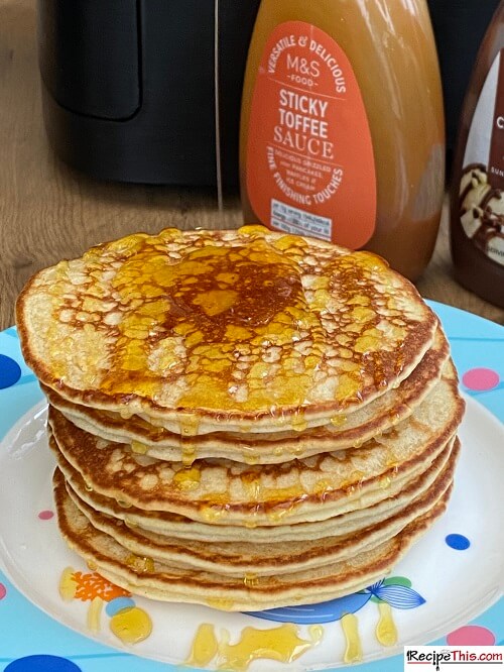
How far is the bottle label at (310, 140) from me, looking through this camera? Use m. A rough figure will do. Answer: 0.64 m
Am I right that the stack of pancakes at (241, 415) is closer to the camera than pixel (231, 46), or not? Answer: yes
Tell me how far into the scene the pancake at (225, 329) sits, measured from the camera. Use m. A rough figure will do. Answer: 0.50 m
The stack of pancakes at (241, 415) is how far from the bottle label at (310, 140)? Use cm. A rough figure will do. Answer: 21 cm
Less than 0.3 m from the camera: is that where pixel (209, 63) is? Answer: no
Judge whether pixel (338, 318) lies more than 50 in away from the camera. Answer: no
